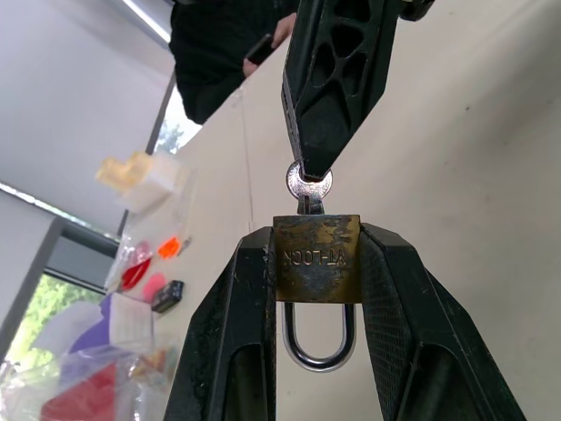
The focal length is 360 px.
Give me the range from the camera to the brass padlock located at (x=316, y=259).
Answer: 3.7 inches
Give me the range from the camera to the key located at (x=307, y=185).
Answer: 4.2 inches
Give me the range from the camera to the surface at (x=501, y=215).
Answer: 7.8 inches
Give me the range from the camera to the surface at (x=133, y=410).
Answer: 11.3 inches
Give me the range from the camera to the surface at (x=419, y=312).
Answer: 2.5 inches
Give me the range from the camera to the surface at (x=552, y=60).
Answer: 9.1 inches
